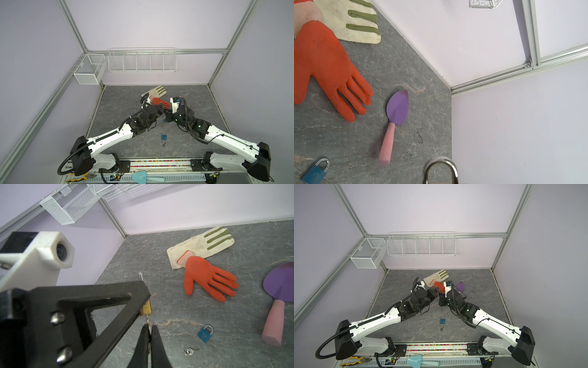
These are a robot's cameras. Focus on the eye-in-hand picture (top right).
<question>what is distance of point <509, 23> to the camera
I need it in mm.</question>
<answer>about 579 millimetres</answer>
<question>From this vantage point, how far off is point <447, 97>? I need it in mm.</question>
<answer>about 780 millimetres</answer>
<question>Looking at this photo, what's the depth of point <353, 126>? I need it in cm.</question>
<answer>about 33.4 centimetres</answer>
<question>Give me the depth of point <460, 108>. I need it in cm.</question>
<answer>about 82.5 centimetres</answer>
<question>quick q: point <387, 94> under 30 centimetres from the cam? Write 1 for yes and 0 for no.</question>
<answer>0</answer>
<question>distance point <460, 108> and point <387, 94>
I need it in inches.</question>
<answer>about 18.1 inches</answer>
